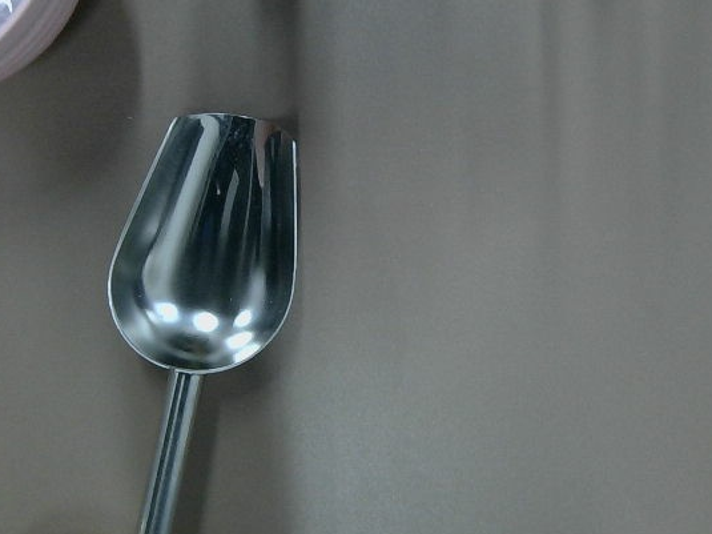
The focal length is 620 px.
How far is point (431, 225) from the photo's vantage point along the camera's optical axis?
364mm

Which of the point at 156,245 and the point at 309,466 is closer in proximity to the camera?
the point at 156,245

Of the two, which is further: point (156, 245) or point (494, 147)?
point (494, 147)

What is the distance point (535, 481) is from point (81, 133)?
13.39 inches

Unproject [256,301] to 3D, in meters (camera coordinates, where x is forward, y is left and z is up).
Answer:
(0.338, 0.054, -0.019)

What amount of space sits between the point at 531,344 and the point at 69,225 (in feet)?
0.926

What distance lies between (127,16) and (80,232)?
0.420 ft

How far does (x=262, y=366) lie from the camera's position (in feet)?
1.211

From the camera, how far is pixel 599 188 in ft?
1.189

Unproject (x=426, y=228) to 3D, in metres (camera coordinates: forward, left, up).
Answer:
(0.364, -0.042, 0.023)

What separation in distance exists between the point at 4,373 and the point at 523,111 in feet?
1.129

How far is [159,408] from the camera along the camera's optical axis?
1.215 feet

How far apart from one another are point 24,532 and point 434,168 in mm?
328

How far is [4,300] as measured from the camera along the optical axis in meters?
0.367

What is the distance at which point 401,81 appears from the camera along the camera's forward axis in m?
0.359

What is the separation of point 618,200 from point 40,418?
1.206 feet

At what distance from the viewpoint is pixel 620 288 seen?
0.366 meters

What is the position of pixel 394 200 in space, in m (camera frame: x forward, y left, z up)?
(0.364, -0.023, 0.039)

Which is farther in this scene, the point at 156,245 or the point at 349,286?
the point at 349,286

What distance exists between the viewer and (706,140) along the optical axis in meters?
0.360

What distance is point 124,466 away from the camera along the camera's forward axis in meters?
0.372
